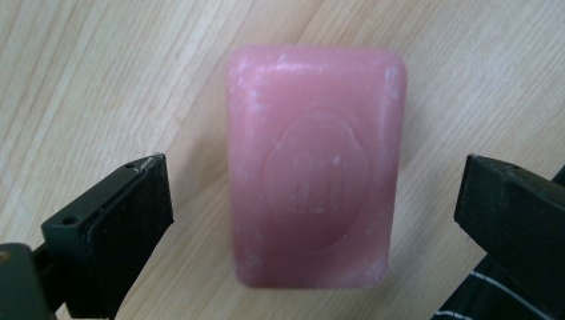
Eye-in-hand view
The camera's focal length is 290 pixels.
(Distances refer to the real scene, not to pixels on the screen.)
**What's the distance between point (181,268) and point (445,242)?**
4.5in

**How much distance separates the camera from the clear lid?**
I can't tell, because I don't see any clear lid.

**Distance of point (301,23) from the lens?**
4.0in

